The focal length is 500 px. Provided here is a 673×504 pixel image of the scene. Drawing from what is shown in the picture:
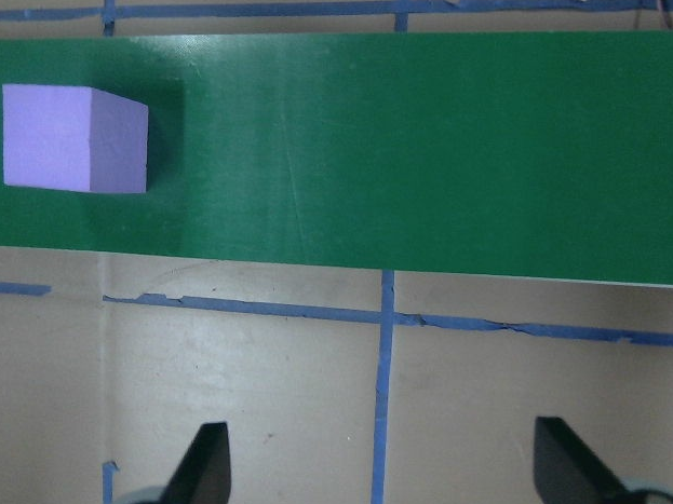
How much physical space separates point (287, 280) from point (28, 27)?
316 millimetres

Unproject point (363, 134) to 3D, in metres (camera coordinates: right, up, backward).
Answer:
(0.018, 0.077, -0.324)

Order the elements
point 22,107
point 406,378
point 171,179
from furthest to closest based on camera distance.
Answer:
1. point 406,378
2. point 171,179
3. point 22,107

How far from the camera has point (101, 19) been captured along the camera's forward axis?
0.422 metres

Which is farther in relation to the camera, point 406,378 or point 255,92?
point 406,378

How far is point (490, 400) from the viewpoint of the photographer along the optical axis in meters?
0.398

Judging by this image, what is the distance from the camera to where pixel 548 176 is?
307mm

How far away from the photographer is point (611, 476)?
0.367 ft

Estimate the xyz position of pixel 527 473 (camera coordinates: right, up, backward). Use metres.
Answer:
(0.154, -0.178, -0.399)

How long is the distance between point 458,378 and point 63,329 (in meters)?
0.354

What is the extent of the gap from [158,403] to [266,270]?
160 mm

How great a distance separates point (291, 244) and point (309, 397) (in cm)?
15.6

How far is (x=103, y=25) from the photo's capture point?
0.422 meters

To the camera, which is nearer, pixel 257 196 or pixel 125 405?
pixel 257 196

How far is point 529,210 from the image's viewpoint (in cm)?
31.0

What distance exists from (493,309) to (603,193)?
12.6 cm

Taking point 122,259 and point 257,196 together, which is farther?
point 122,259

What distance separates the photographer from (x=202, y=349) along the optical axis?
437 mm

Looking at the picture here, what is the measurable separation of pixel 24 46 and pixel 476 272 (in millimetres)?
354

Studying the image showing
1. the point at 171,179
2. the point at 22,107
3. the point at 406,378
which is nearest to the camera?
the point at 22,107

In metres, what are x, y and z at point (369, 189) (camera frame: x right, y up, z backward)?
(0.022, 0.041, -0.326)

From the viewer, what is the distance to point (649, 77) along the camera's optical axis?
11.50 inches

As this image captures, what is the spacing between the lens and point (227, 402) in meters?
0.438
